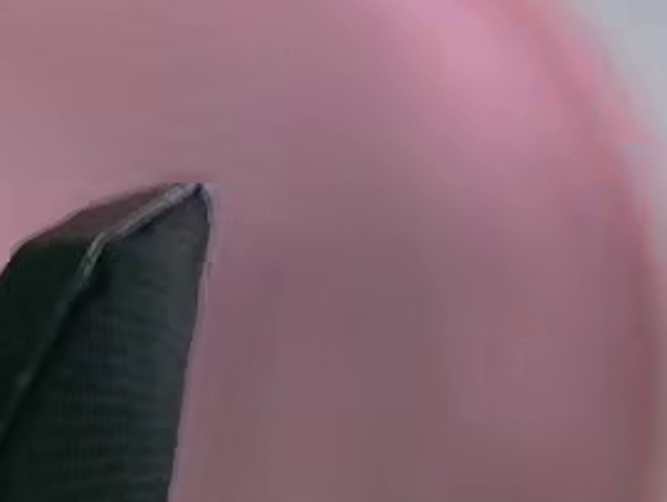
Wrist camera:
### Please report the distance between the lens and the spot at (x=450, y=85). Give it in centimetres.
22.5 centimetres.

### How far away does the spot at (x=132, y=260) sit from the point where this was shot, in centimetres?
8.1 centimetres.

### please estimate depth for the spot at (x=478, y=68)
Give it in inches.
8.9 inches.

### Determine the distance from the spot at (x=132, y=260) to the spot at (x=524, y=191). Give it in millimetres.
153 millimetres.

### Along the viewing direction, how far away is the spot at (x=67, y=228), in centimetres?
8.2 centimetres.

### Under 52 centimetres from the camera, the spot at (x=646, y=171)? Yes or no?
Yes.

